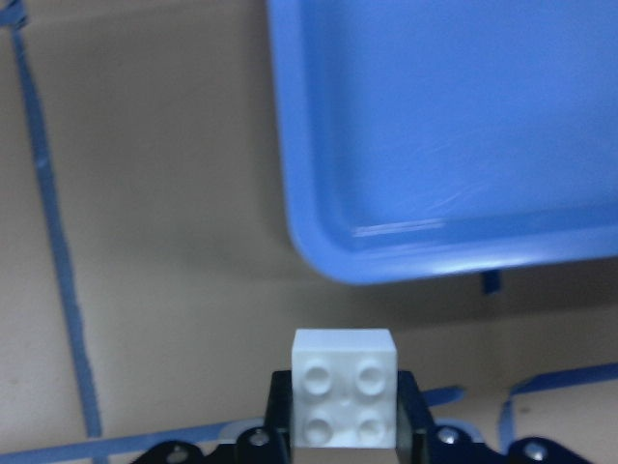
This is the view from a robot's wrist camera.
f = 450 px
Operator: How far is the spot at <603, 109> from where the picture was taken?
Robot: It's about 10 inches away.
Operator: At what distance from the camera does the spot at <46, 323> appear?
Robot: The spot at <46, 323> sits about 10 inches away.
Operator: Work out how far the spot at <46, 323> is from the spot at <513, 95>.
Robot: Just about 12 inches.
Operator: Q: distance between the spot at <421, 351> and the spot at <203, 203>?
Robot: They're about 6 inches apart.
Operator: What's the distance between the spot at <541, 164> and the spot at <127, 73>?
Robot: The distance is about 9 inches.
Operator: How far is the spot at <421, 351> from where the picture was taken?
Robot: Depth: 10 inches.
